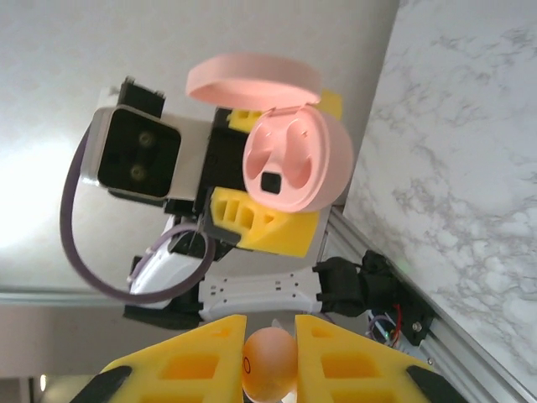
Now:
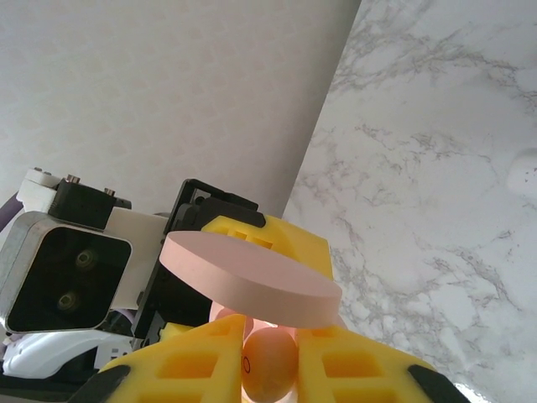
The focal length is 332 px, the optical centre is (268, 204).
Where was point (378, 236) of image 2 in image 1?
[464, 158]
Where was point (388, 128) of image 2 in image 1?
[471, 34]
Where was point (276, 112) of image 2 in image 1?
[341, 44]
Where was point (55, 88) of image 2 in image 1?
[132, 61]
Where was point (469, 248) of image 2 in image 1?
out of view
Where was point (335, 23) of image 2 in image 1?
out of view
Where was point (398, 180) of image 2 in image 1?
[486, 92]
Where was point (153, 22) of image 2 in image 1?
out of view
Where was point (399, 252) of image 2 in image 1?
[490, 171]
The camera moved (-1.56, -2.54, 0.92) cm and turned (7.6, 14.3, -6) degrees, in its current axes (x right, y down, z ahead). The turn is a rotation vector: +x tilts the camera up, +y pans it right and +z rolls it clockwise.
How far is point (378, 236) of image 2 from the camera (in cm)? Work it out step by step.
In image 1: (464, 158)
Lens distortion: small
Corrected for the turn = (464, 158) rotated by (-7.6, -14.3, 6) degrees = (365, 219)
Parallax in y = 219 - 236 = -17 px
Pixels from centre = 219 - 204 = 15 px
Depth = (focal length * move down - pixels from centre * move ahead) / parallax = (332 * (-2.54) - 15 * 0.92) / (-17) = (-843.28 - 13.8) / (-17) = -857.08 / (-17) = 50.4 cm
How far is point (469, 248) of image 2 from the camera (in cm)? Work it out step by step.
In image 1: out of view, so can't triangulate
Depth by eye ≈ 38.6 cm
